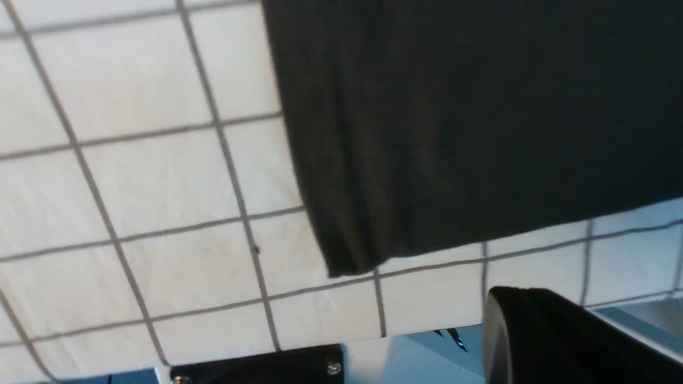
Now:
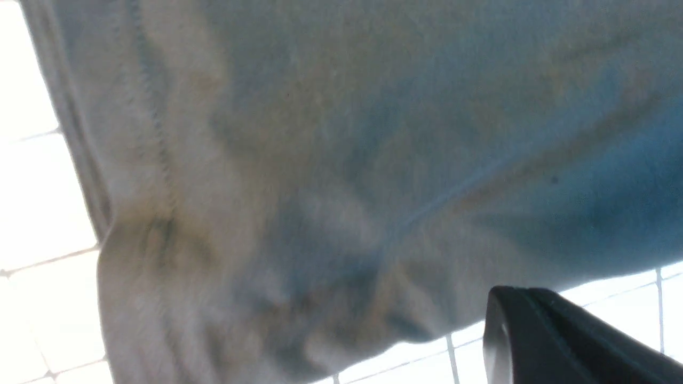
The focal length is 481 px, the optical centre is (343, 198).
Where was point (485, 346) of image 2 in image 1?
on the gripper
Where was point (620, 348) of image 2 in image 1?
on the gripper
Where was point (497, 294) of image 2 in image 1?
on the gripper
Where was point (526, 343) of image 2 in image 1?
on the gripper
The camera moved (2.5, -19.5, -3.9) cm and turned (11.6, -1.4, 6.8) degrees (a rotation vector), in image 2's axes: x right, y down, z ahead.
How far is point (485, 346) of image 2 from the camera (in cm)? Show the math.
Match in image 1: it moves with the camera, so can't triangulate
Estimated depth ≈ 11.7 cm
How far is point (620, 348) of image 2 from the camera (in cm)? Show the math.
Match in image 1: it moves with the camera, so can't triangulate
Estimated depth ≈ 8.9 cm
